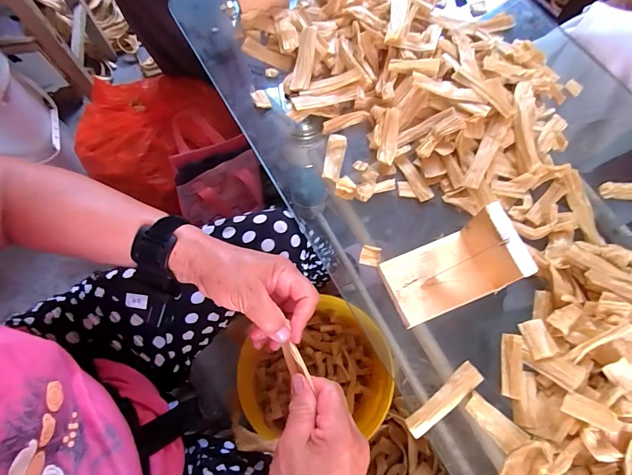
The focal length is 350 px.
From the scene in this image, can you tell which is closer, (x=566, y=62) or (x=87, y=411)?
(x=87, y=411)

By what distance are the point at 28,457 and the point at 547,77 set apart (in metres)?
0.662

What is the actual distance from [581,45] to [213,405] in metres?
0.921

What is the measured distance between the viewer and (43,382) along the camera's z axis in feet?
0.818

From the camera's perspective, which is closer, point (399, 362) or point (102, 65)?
point (399, 362)

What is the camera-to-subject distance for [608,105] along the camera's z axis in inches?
20.73

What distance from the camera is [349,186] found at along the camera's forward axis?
0.436 meters

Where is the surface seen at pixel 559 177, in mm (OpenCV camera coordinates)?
(303, -74, 437)

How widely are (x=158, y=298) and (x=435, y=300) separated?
28.2cm

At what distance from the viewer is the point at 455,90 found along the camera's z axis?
0.449 m

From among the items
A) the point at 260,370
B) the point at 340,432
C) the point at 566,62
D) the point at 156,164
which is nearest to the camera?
the point at 340,432

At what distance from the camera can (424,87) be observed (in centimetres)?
45.0

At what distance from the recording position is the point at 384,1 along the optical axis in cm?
51.3

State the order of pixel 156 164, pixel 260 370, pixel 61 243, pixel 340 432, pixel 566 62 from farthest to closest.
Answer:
pixel 156 164, pixel 260 370, pixel 566 62, pixel 61 243, pixel 340 432

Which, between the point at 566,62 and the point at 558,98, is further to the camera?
the point at 566,62

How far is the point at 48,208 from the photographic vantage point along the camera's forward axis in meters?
0.315

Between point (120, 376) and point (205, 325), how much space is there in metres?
0.103

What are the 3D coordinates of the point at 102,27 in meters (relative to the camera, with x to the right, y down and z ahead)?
(-0.630, -0.620, 1.037)

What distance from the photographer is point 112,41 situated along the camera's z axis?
106.0 centimetres

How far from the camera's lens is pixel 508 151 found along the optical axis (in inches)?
17.76

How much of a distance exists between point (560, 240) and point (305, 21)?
1.463 ft

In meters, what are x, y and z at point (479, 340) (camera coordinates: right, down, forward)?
(0.343, 0.217, 0.738)

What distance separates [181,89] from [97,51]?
0.461 metres
